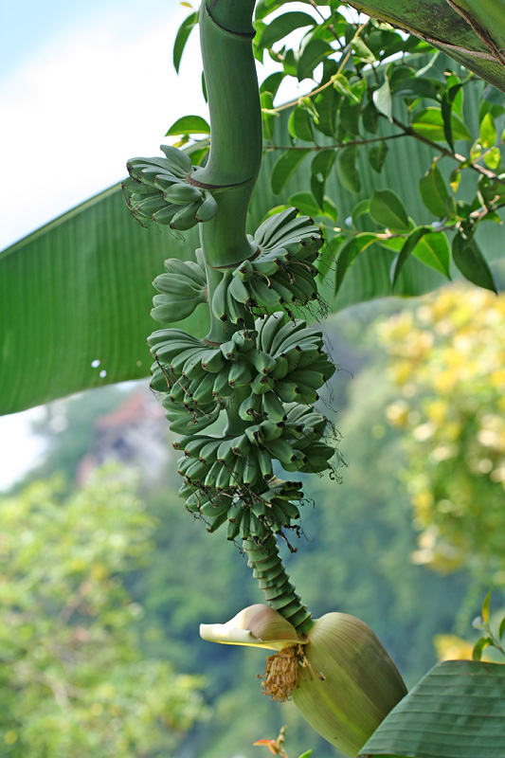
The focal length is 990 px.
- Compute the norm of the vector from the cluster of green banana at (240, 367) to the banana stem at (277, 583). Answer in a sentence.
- The vector from the cluster of green banana at (240, 367) to the banana stem at (277, 583) has a length of 28.3 cm.
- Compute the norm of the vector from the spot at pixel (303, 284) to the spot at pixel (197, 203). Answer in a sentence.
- The vector from the spot at pixel (303, 284) to the spot at pixel (197, 203) has a length of 16.1 cm.
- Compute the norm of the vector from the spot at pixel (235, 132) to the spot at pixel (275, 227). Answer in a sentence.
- The vector from the spot at pixel (235, 132) to the spot at pixel (275, 227) has a length of 14.1 cm.
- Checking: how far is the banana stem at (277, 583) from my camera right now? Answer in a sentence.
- The z-distance from the camera to the banana stem at (277, 583) is 123.5 cm.
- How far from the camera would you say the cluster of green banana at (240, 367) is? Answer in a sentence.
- The cluster of green banana at (240, 367) lies at roughly 116.4 cm from the camera.
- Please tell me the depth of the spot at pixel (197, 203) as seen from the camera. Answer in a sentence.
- The distance between the camera and the spot at pixel (197, 203) comes out to 115.6 cm.
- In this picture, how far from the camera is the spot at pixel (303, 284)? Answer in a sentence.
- The depth of the spot at pixel (303, 284) is 119.7 cm.
